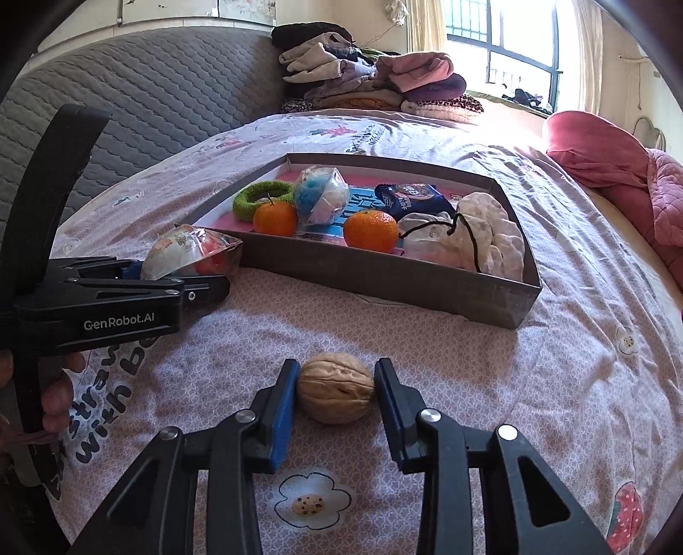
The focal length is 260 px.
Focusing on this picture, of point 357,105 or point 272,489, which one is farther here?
point 357,105

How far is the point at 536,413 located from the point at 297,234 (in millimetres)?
226

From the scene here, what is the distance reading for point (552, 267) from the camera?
0.626ft

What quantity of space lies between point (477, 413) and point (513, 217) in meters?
0.190

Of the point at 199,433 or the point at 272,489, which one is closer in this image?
the point at 199,433

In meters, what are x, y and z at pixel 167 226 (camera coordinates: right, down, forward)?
(-0.216, -0.092, 0.271)

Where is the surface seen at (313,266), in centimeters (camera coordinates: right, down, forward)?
(-1.7, -2.2, 17.7)

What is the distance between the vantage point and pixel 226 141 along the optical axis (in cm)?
56.5

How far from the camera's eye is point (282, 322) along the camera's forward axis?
155 millimetres

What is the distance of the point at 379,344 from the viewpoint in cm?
14.3

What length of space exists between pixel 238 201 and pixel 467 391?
0.872ft

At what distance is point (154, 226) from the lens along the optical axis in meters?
0.275

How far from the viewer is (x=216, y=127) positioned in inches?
30.35

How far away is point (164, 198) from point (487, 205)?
17.51 inches

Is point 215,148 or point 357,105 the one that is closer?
point 215,148

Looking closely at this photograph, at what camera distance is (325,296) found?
0.571ft

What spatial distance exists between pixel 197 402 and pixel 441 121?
881 millimetres

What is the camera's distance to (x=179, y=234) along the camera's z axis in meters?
0.147

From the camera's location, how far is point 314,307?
16.5 cm

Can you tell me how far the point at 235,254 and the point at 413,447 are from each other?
15.8 centimetres

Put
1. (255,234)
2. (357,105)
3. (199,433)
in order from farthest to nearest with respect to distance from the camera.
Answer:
(357,105), (255,234), (199,433)

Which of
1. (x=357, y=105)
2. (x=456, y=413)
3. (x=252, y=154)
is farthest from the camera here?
(x=357, y=105)

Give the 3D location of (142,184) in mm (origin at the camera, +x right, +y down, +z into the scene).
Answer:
(-409, -239, 394)
